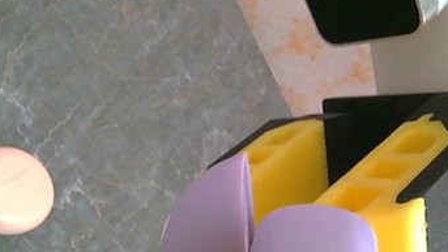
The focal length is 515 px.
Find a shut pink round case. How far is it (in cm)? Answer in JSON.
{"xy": [7, 190], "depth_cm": 27.5}
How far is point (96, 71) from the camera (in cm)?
38.6
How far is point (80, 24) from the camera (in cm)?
38.6
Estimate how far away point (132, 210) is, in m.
0.374
